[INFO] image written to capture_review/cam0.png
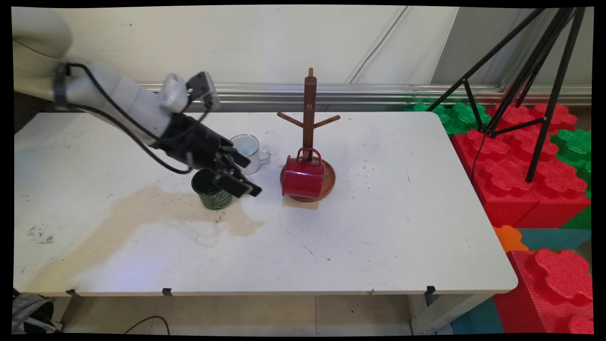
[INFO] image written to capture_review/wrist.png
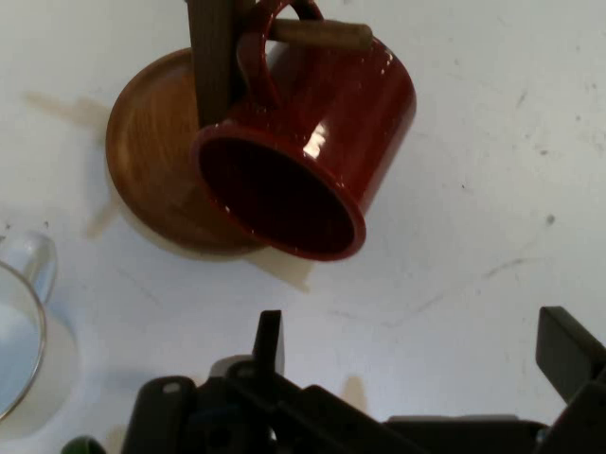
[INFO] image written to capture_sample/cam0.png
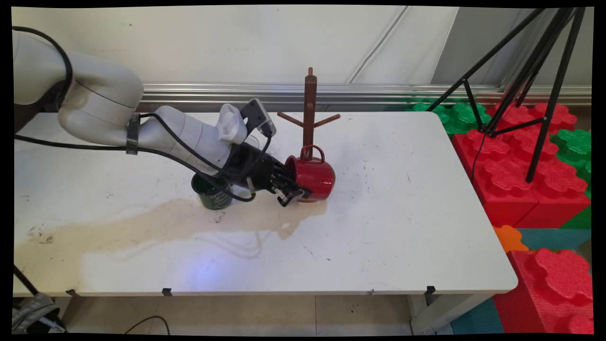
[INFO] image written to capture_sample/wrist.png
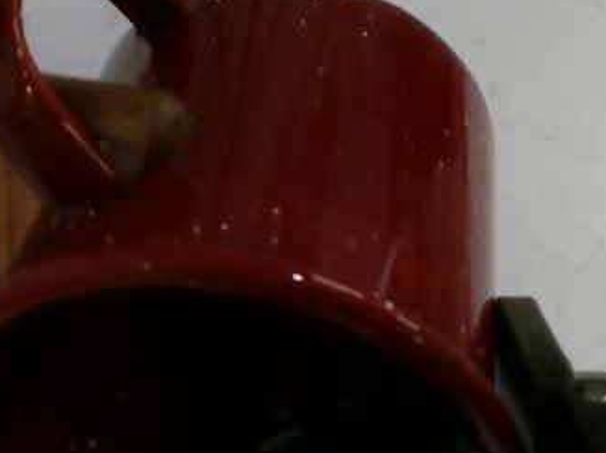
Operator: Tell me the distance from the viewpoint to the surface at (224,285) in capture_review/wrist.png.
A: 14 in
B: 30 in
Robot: A
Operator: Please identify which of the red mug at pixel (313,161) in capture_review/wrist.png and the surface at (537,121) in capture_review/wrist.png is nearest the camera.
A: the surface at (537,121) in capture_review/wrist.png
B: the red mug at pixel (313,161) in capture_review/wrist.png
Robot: B
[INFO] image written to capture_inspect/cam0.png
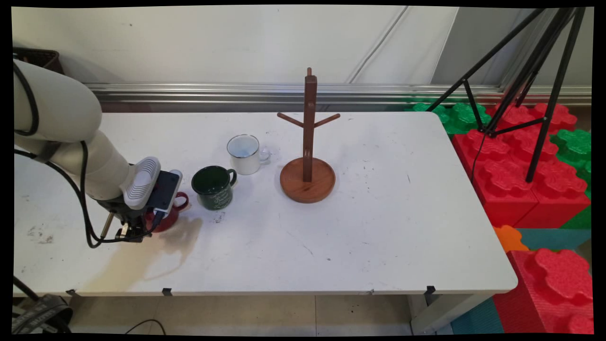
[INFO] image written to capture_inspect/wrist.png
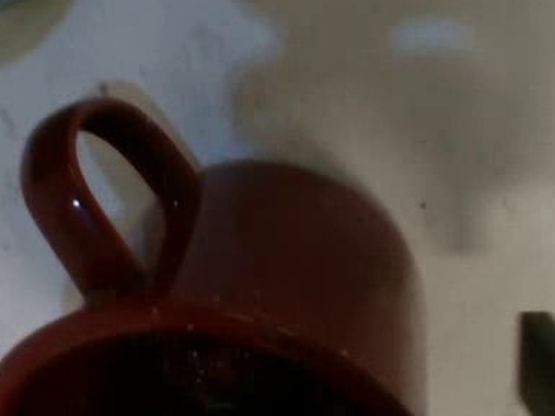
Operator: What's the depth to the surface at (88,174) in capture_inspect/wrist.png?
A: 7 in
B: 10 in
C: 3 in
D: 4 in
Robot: B
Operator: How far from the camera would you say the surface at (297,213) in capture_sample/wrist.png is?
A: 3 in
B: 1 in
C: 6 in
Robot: C
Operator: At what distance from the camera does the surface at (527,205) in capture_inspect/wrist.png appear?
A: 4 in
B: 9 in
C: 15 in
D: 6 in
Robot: B
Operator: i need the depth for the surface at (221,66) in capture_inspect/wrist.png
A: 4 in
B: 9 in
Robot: B
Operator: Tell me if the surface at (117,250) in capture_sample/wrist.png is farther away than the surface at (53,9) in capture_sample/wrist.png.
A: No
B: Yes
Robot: A
